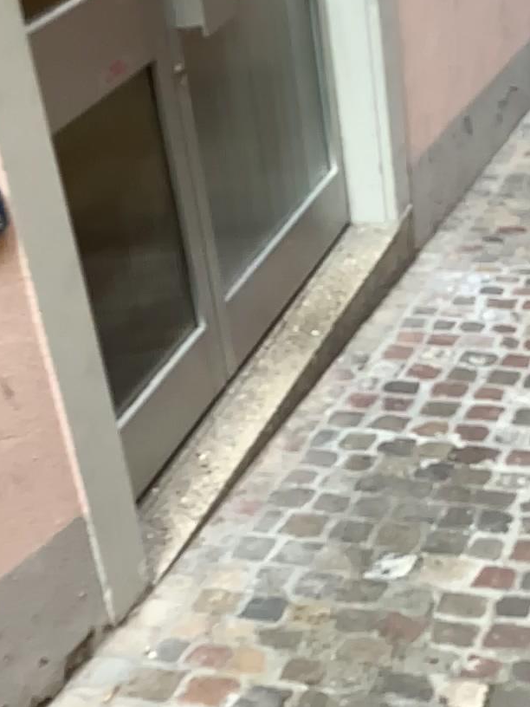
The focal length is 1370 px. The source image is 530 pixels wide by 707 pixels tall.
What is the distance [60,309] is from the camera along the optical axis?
2.48 metres

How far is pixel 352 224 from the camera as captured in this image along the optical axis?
14.2 ft

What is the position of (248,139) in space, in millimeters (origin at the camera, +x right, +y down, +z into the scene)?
(-42, -579, 3766)

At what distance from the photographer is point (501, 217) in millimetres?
4837

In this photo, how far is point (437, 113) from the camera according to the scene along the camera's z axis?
486 cm

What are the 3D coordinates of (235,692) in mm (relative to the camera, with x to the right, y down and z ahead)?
(-53, 628, 2540)

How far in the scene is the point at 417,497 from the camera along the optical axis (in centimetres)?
316

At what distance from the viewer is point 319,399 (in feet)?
12.1

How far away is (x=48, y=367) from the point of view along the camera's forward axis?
8.11 feet

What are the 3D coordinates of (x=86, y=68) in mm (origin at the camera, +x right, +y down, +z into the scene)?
(-349, -560, 2758)

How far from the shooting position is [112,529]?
2720 millimetres

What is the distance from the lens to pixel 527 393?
3.60m
